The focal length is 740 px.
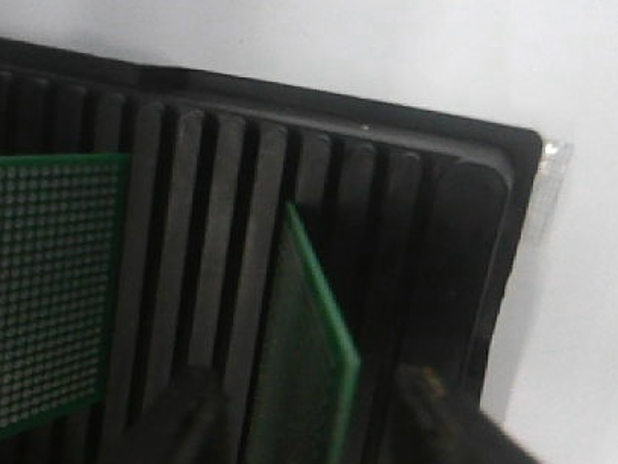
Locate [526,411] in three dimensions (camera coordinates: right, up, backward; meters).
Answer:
(0.054, -0.045, -0.187)

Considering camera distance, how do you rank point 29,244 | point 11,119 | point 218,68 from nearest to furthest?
1. point 29,244
2. point 11,119
3. point 218,68

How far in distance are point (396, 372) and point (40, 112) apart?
99 mm

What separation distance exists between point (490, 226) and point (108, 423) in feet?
0.33

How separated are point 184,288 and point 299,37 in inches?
2.77

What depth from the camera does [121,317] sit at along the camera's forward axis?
171 mm

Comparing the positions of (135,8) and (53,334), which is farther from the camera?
(135,8)

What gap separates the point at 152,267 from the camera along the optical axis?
0.17 m

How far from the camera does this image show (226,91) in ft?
0.64

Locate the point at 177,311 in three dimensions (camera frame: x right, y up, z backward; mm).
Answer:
(-29, -18, -166)

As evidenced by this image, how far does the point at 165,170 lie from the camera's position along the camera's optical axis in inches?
6.47

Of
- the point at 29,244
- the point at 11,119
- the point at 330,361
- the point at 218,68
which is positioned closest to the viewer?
the point at 330,361

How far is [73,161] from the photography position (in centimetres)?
15.4

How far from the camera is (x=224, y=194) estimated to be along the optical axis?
0.16m

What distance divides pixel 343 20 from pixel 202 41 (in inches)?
1.46

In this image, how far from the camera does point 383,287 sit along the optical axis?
0.16m

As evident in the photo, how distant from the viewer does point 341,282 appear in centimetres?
15.9

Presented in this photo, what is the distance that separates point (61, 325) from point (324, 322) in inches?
3.17

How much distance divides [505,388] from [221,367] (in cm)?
7.2

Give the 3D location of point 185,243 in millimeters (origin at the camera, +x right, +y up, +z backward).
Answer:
(-27, -3, -164)

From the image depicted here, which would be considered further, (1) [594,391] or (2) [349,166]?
(1) [594,391]

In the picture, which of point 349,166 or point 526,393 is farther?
point 526,393

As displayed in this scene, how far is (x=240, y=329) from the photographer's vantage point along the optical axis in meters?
0.17
